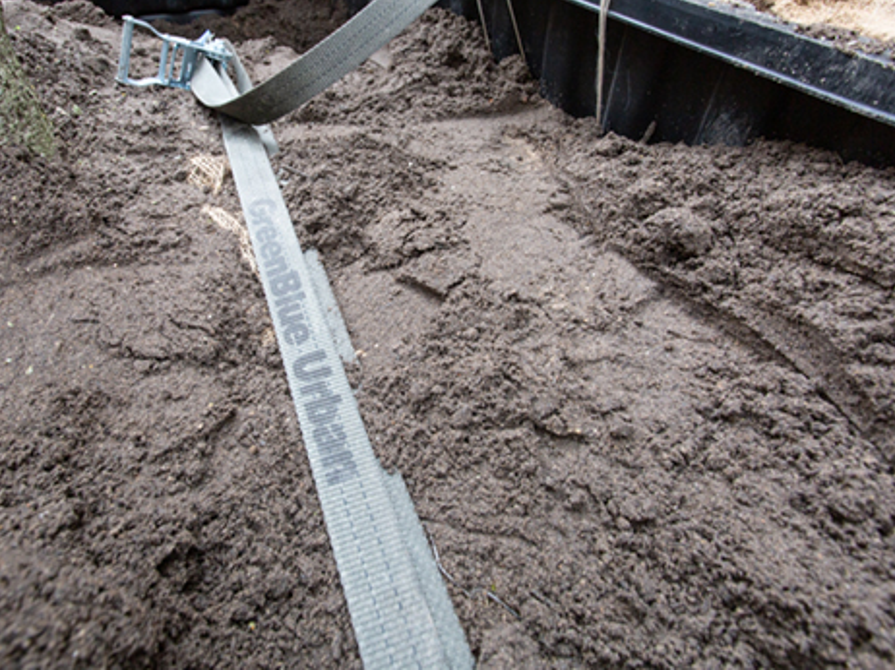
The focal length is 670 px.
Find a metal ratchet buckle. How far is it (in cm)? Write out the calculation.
Pixel: (169, 57)
Edges: (121, 59), (231, 55)
Span in pixels = √((231 - 121)² + (59 - 55)²) = 110 px
Real span ≈ 14.5 cm
Distance = focal length · real span / span in pixels = 670 · 14.5 / 110 = 88.3 cm
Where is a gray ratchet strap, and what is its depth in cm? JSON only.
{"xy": [355, 35], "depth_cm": 76.9}
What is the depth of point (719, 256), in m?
0.592
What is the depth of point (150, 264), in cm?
63.7
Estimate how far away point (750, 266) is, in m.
0.575
